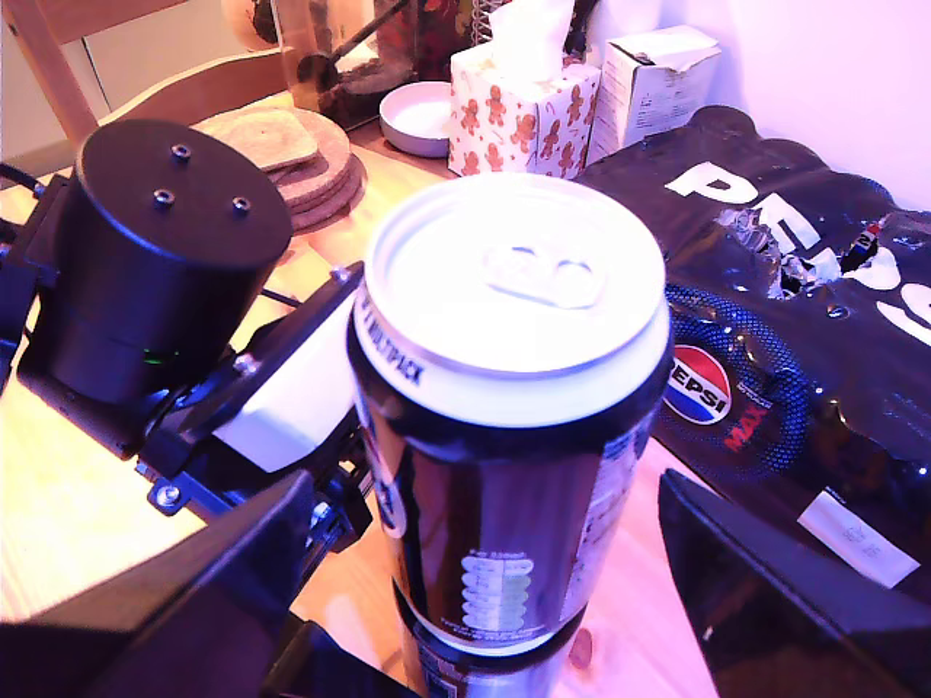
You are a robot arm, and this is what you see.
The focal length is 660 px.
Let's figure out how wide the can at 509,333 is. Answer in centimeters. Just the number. 5.8
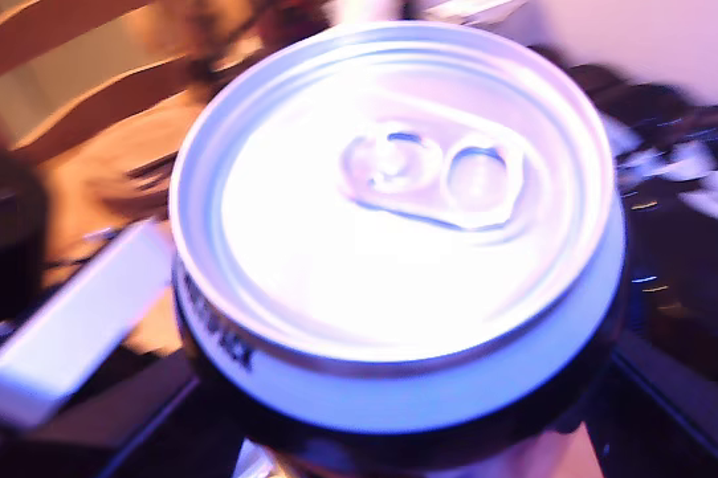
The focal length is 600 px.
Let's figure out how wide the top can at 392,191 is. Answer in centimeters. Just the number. 5.9
